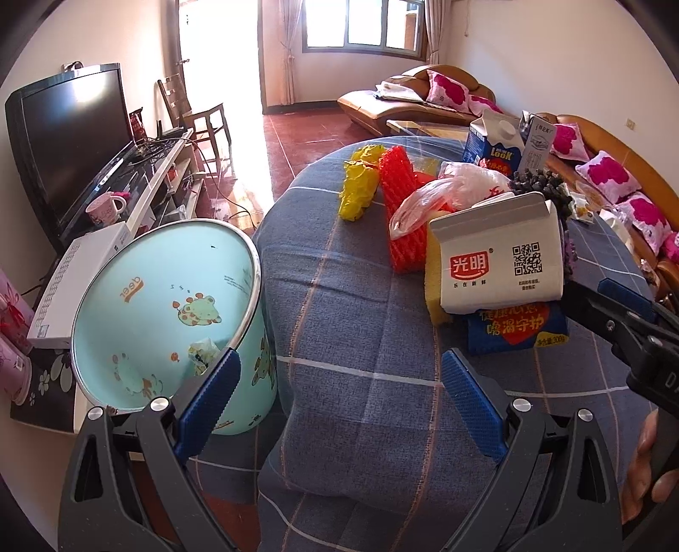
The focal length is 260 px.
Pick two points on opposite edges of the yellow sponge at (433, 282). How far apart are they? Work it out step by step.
Actual size ≈ 5.8 cm
Edges: (426, 240), (441, 324)
Apparent size = √((441 − 426)² + (324 − 240)²) = 85 px
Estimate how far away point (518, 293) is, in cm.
11.5
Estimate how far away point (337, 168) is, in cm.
31.1
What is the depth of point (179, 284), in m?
0.314
